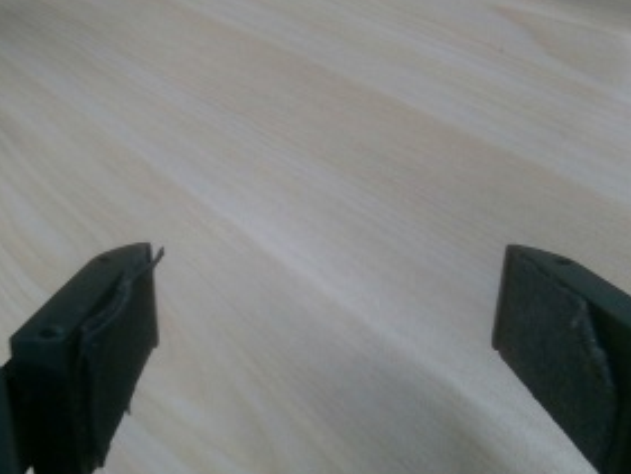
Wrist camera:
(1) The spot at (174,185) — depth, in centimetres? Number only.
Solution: 18.4
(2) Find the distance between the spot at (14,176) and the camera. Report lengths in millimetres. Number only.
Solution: 199
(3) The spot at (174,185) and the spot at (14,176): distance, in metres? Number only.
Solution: 0.076
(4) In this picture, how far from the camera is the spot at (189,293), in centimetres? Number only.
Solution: 15.9
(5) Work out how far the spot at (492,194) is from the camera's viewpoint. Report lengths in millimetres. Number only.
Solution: 165
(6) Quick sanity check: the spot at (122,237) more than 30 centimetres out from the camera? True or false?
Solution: false
